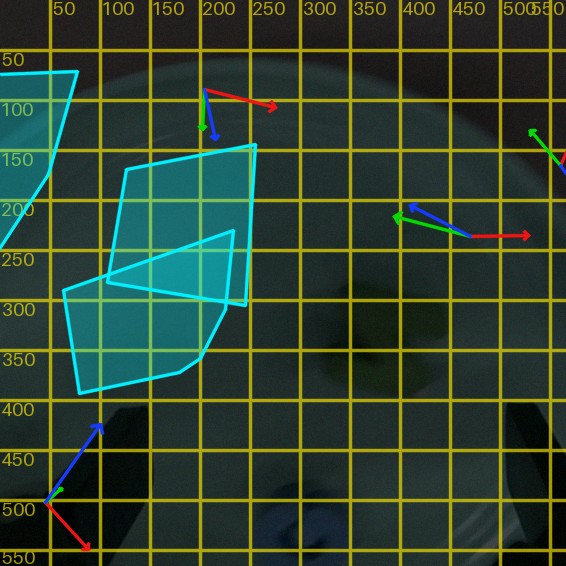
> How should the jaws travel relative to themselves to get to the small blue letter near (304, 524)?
0.4 in left / 1.8 in down / 0.8 in forward.
